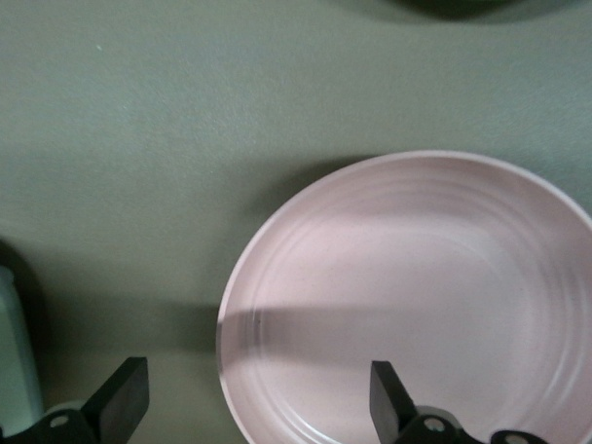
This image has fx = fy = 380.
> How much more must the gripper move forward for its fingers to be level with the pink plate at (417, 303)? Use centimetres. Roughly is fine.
4 cm.
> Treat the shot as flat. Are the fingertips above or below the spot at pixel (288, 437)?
Above.
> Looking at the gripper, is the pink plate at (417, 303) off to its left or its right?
Right.
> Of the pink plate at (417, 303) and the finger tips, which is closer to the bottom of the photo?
The finger tips.
